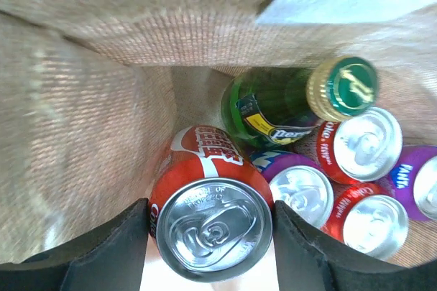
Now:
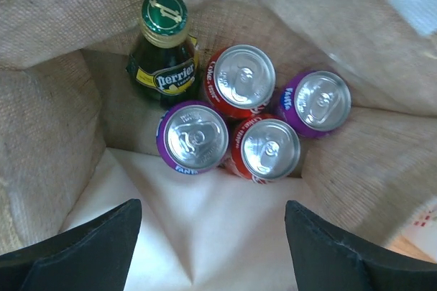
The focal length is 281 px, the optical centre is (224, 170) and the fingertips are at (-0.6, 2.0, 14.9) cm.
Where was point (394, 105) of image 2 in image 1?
out of view
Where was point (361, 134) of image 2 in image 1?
out of view
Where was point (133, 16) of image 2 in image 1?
[285, 57]
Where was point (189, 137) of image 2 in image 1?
[290, 200]
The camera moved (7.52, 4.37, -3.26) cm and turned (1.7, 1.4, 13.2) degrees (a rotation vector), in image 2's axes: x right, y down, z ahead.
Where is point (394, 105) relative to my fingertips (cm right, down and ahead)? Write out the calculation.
Match in image 1: out of view, so can't triangulate
Depth: about 22.1 cm
Right of the camera: about 13.6 cm
Down from the camera: about -5.2 cm
From the fingertips = (right, down, depth) - fingertips = (13.6, -5.2, 22.1) - (-0.6, 2.0, 14.9) = (14.2, -7.2, 7.2) cm
Would the fingertips close on that exact spot? no
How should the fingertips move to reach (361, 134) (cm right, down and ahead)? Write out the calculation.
Match in image 1: out of view, so can't triangulate
Depth: about 23.8 cm
Right of the camera = (x - centre x) * depth / focal length = (361 - 224) * 23.8 / 281 = 11.6 cm
Down from the camera = (y - centre y) * depth / focal length = (134 - 170) * 23.8 / 281 = -3.0 cm
From the fingertips = (right, down, depth) - fingertips = (11.6, -3.0, 23.8) - (-0.6, 2.0, 14.9) = (12.2, -5.0, 8.9) cm
Would the fingertips close on that exact spot? no
